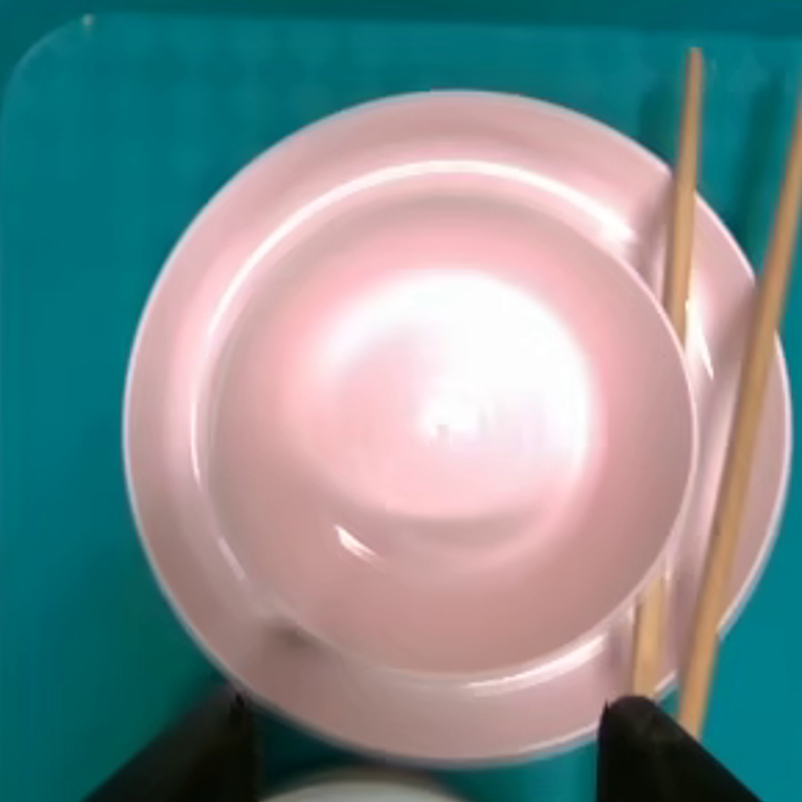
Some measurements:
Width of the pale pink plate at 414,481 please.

around 16.6 cm

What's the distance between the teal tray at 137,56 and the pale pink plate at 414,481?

around 14.9 cm

